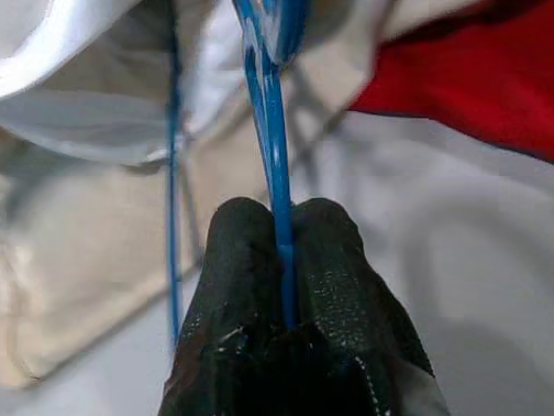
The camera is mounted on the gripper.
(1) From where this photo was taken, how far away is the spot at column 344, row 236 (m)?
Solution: I'd estimate 0.078 metres.
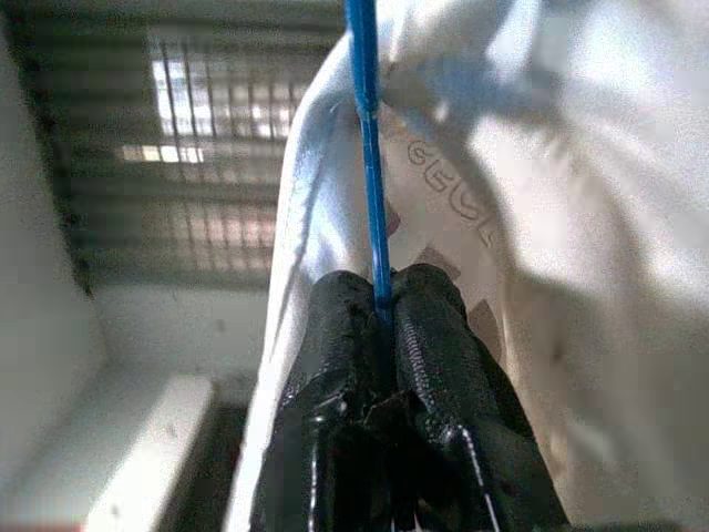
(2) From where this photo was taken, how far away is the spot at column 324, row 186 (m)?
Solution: I'd estimate 0.116 metres.
